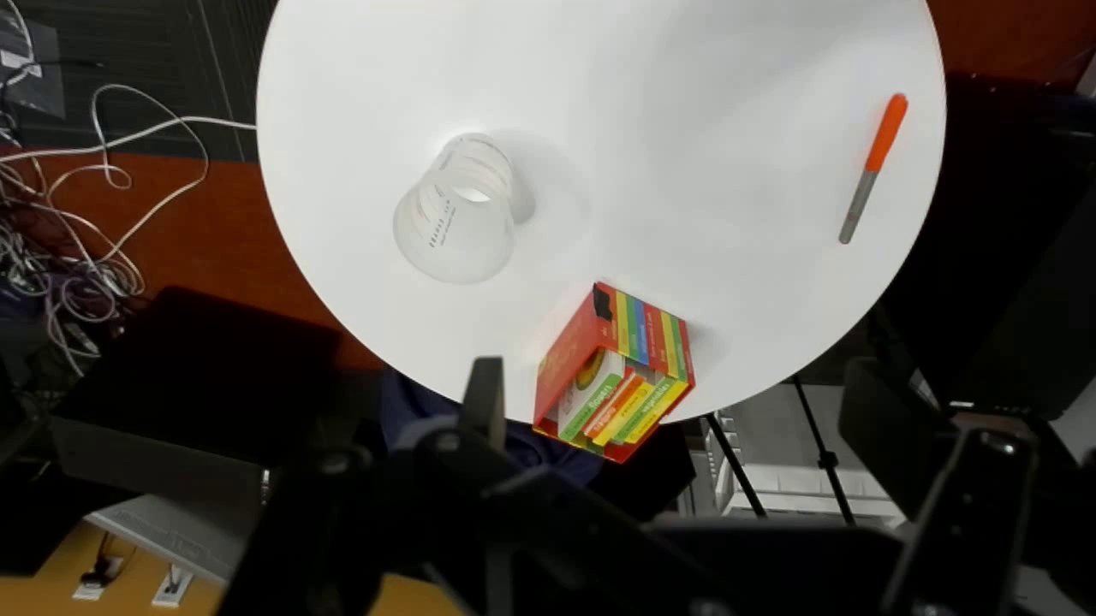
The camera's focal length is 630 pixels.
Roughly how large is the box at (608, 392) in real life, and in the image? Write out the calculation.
Physical size ≈ 16.6 cm
Edge pixels: (583, 449), (649, 305)
Size in pixels = √((649 - 583)² + (449 - 305)²) = 158 px
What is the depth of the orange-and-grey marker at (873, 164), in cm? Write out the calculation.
Physical size ≈ 13.8 cm
Edge pixels: (842, 243), (902, 94)
Size in pixels = √((902 - 842)² + (243 - 94)²) = 161 px
Depth = focal length · physical size / size in pixels = 630 · 13.8 / 161 = 54.0 cm
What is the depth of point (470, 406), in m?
0.13
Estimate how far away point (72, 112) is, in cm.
146.5
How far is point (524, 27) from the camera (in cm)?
49.1
